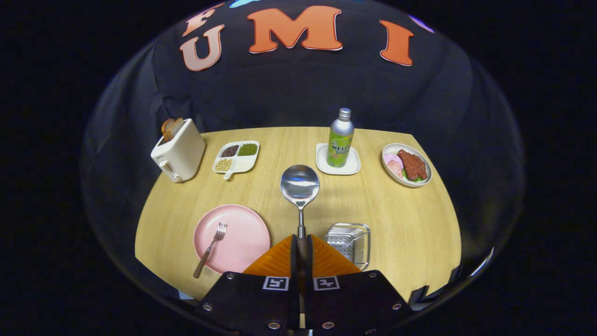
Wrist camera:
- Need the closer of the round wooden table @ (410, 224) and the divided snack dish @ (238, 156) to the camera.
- the round wooden table
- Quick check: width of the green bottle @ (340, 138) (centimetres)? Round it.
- 6 centimetres
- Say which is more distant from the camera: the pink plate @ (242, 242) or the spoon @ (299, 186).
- the pink plate
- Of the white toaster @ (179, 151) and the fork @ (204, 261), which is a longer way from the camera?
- the white toaster
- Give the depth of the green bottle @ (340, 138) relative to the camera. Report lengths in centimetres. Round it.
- 35 centimetres
